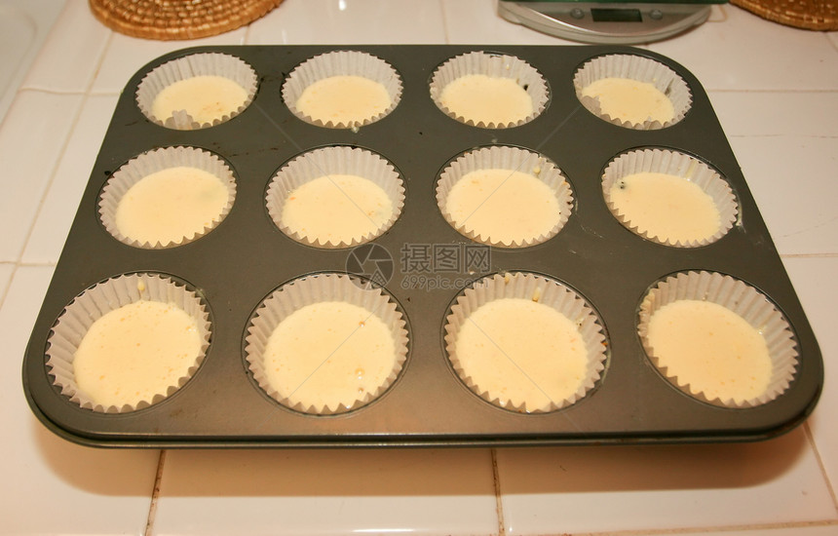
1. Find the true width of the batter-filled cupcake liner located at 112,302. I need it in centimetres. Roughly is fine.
7 cm
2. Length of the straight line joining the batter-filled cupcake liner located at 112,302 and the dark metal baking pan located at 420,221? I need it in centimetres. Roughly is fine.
17 cm
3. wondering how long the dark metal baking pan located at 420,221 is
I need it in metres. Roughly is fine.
0.37 m
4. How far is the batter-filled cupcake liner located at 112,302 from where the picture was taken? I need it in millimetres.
419 mm
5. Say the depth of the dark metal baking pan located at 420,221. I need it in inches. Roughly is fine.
17 in
